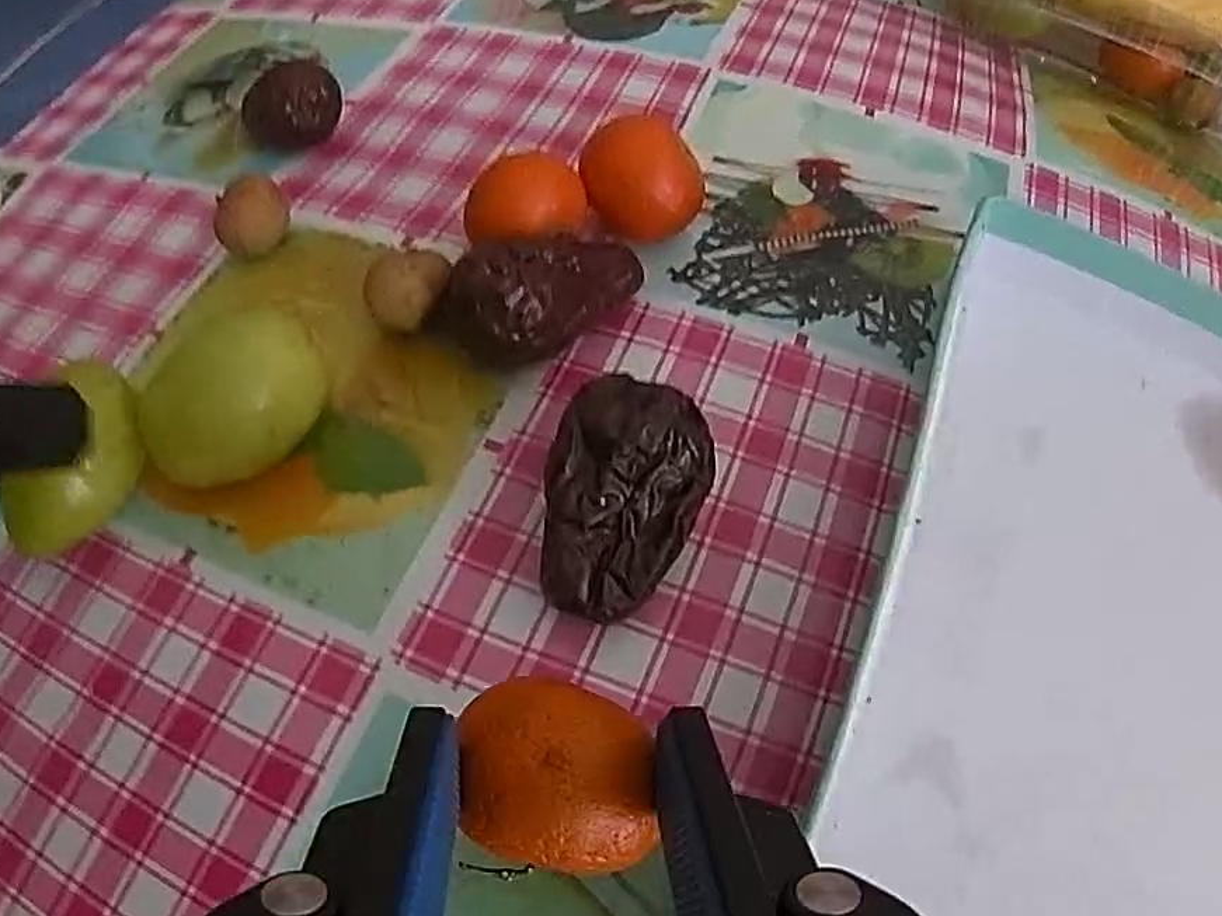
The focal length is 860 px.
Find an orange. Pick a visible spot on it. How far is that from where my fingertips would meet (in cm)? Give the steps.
Where the fingertips would meet: at (555, 749), depth ≈ 12.9 cm
Orange: at (554, 766), depth ≈ 11.4 cm
Forward = object depth − fingertip depth = 11.4 − 12.9 = -1.5 cm
Right of the fingertips ≈ 0.0 cm
Down from the fingertips ≈ -0.2 cm
Distance = √(forward² + right² + down²) = √((-1.5)² + 0.0² + (-0.2)²) = 1.5 cm
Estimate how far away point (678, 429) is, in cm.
18.3
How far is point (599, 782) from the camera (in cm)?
11.3
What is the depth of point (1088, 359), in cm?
22.2
